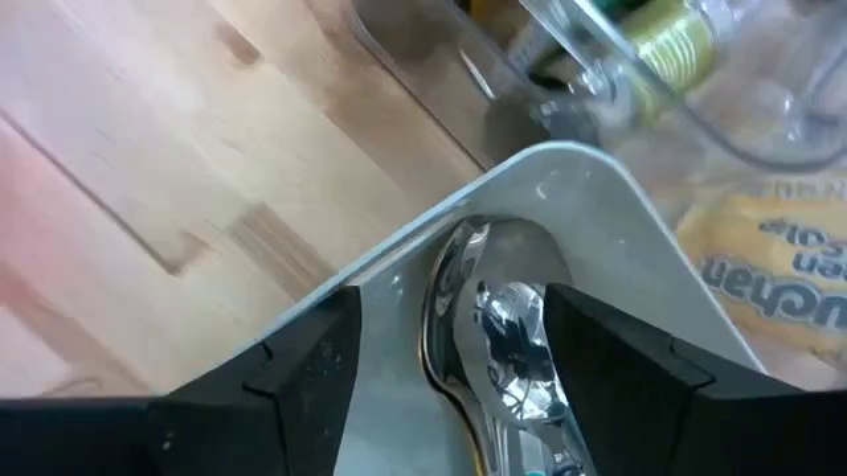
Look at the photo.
Depth aside, aligning with the grey tub at (556, 158) needs a move of 2.4 cm to the right and 3.5 cm up.
The forward distance from the fingertips along the approach axis to the grey tub at (556, 158) is 1.6 cm.
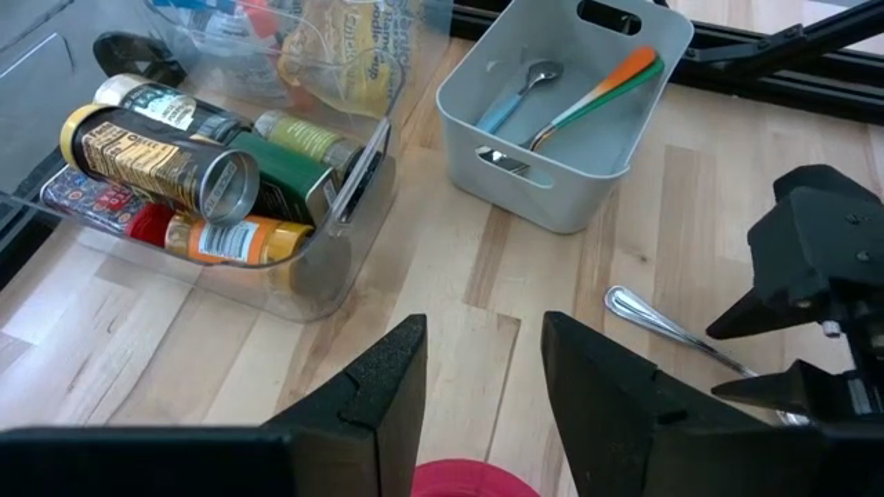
Depth aside, aligning with the grey tray at (597, 147) needs a move of 11.9 cm to the right and 1.0 cm up.
The forward distance from the fingertips along the approach axis to the grey tray at (597, 147) is 29.6 cm.
